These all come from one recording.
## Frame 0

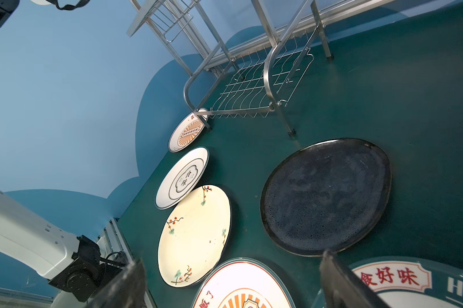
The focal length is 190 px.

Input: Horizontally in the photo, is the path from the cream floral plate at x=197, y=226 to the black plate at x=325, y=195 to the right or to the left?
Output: right
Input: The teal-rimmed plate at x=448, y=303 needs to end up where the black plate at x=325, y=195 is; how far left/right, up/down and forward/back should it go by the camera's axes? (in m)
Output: 0.050 to the left, 0.067 up, 0.118 forward
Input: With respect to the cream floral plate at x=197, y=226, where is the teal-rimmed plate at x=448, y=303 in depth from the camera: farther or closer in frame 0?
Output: closer
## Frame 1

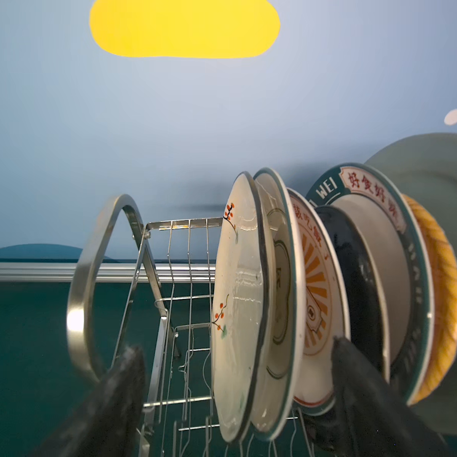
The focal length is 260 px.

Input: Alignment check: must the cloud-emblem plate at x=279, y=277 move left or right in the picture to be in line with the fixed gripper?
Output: left
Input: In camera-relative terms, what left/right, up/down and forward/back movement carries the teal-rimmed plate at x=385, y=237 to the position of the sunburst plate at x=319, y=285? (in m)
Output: 0.052 to the left, 0.031 down, 0.006 back
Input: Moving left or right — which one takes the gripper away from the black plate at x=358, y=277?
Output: left
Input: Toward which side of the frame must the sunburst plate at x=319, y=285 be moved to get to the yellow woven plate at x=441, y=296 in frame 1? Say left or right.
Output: right
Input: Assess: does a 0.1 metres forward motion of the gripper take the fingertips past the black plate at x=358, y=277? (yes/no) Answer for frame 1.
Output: yes
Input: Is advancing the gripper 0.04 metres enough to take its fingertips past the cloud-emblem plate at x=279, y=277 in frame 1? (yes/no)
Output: no
